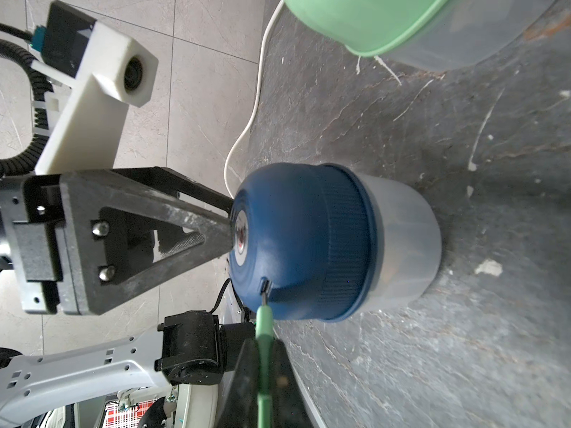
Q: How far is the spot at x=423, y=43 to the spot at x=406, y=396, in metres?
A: About 0.194 meters.
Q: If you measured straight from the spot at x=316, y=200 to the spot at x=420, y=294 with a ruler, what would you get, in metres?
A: About 0.097 meters.
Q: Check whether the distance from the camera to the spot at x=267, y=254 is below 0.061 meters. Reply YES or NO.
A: NO.
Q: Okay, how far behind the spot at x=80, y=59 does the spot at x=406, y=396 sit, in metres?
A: Close to 0.054 meters.
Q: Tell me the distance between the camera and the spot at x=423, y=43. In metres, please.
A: About 0.117 meters.
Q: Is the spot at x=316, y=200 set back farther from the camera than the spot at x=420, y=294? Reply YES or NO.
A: NO.
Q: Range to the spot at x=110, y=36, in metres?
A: The depth is 0.112 meters.
